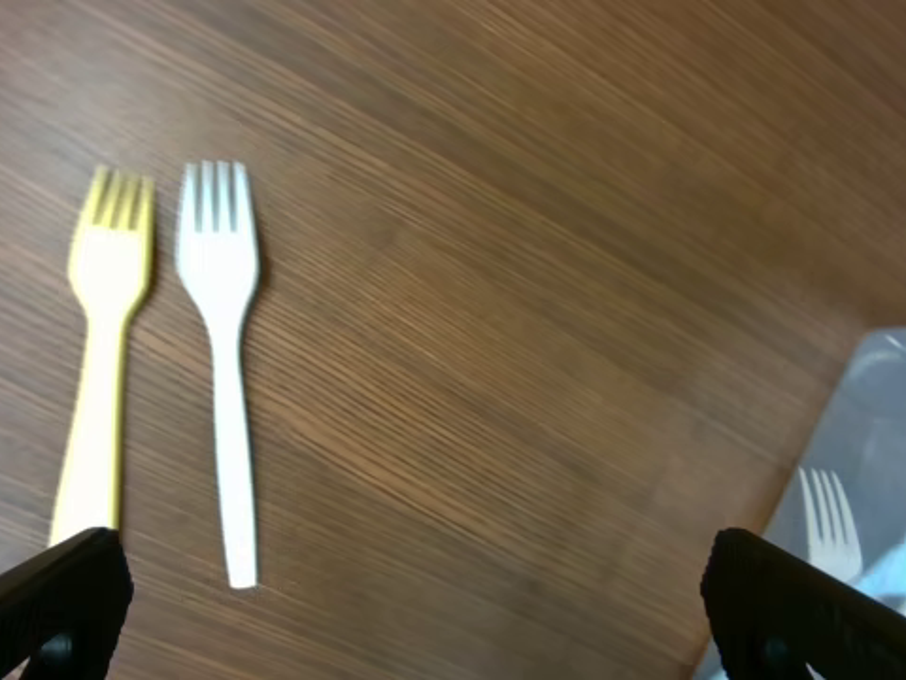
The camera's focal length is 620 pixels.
Q: Would a 3 inches advance of the TCP along its approach vector fall short of the white plastic fork located at column 833, row 546? Return JSON.
A: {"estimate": true}
Q: Which direction and how far sideways to align the fingertips with the white plastic fork located at column 833, row 546 in inches? Return JSON. Positive means right.
A: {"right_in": 8.2}
